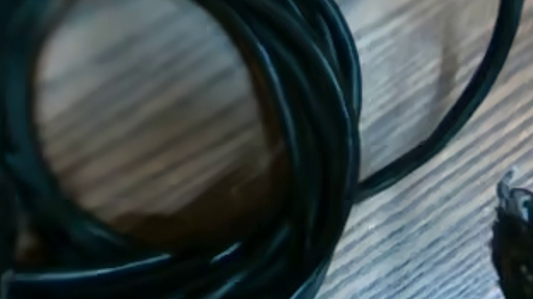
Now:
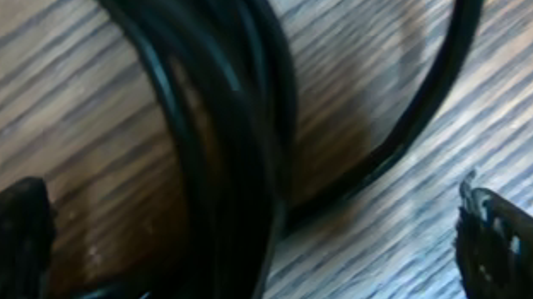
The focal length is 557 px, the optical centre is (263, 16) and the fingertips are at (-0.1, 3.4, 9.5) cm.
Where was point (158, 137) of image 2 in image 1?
[249, 124]
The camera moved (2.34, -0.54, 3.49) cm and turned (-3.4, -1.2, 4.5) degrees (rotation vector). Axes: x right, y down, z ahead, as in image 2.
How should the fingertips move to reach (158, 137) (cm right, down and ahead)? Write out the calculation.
In image 1: (249, 124)
Lens distortion: small
Without the rotation = (249, 124) rotated by (3.4, 1.2, -4.5) degrees = (268, 90)
Shift in x = 268 − 158 = 110 px
Pixels from centre = 268 − 263 = 5 px
Depth = (focal length × move right − pixels from centre × move ahead) / shift = (557 × 2.34 − 5 × 3.49) / 110 = (1303.38 − 17.45) / 110 = 1285.93 / 110 = 11.7 cm
Right of the camera = (x − centre x) × depth / focal length = (158 − 263) × 11.7 / 557 = -2.2 cm
Down from the camera = (y − centre y) × depth / focal length = (137 − 16) × 11.7 / 557 = 2.5 cm
From the fingertips = (right, down, depth) − fingertips = (-2.2, 2.5, 11.7) − (-0.1, 3.4, 9.5) = (-2.1, -0.9, 2.2) cm
Would closing now pinch that exact spot? no
